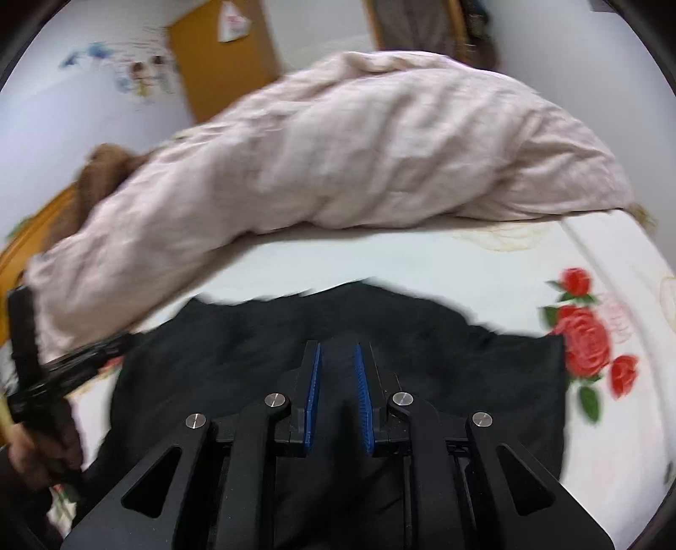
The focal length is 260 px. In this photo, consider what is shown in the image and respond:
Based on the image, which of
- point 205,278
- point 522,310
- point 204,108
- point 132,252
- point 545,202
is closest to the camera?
point 522,310

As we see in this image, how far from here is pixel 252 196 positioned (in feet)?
1.403

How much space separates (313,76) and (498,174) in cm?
47.7

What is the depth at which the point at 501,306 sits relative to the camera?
9.84 inches

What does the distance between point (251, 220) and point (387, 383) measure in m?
0.446

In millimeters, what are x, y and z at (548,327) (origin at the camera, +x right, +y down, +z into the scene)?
(227, 47, 207)

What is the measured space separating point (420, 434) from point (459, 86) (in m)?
0.459

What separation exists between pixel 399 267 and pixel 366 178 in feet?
0.455

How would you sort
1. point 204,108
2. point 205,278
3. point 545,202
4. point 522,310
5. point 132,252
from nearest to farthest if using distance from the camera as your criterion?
point 522,310 → point 545,202 → point 132,252 → point 205,278 → point 204,108

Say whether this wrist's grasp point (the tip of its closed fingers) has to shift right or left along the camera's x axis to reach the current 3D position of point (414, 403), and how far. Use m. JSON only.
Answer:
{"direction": "right", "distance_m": 0.024}

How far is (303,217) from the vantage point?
17.66 inches

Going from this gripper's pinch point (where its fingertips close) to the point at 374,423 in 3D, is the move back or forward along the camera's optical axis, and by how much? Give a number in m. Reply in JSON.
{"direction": "back", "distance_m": 0.059}

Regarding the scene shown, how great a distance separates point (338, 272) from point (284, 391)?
28.7cm

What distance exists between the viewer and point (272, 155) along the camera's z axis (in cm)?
38.5

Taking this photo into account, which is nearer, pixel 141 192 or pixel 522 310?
pixel 522 310

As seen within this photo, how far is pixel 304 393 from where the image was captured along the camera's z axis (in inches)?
3.25

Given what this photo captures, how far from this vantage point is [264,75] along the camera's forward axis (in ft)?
5.084

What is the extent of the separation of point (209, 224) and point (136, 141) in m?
1.767

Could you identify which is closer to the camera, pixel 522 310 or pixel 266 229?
pixel 522 310

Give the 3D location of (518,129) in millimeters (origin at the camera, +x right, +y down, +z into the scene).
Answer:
(265, -226, 259)

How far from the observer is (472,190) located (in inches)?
13.11

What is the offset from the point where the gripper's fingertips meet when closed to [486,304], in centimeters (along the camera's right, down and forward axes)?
(16.9, -1.3, 13.1)

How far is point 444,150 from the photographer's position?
30.8cm

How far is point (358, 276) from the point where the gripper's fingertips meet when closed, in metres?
0.226

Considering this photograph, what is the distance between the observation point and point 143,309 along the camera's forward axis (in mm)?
414

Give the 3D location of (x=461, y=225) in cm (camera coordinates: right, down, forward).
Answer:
(19.8, -9.3, 37.3)

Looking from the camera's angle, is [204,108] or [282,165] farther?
[204,108]
